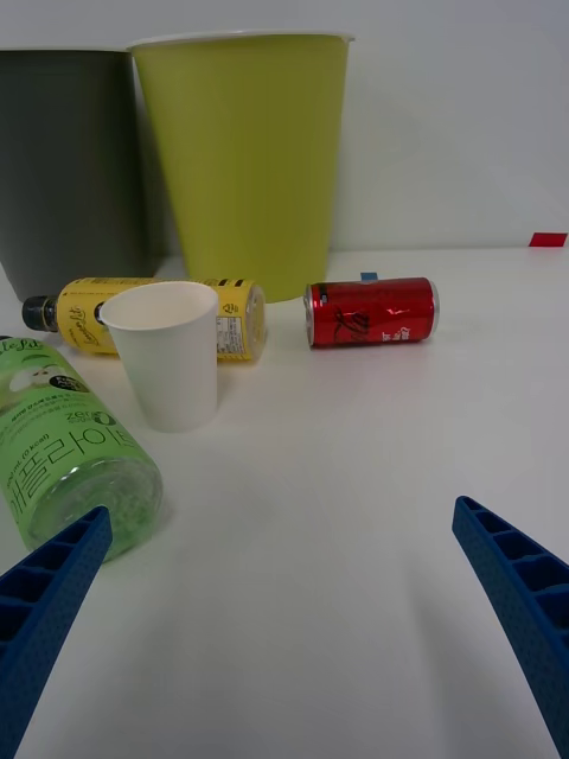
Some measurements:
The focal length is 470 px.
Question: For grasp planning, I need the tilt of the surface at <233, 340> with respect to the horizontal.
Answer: ~85 deg

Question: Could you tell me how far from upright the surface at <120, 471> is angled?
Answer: ~6 deg

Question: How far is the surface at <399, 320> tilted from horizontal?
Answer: ~83 deg

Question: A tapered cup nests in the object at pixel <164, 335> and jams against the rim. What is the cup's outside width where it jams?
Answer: ~0.064m

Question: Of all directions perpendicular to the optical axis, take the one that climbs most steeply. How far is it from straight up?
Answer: ~32 deg

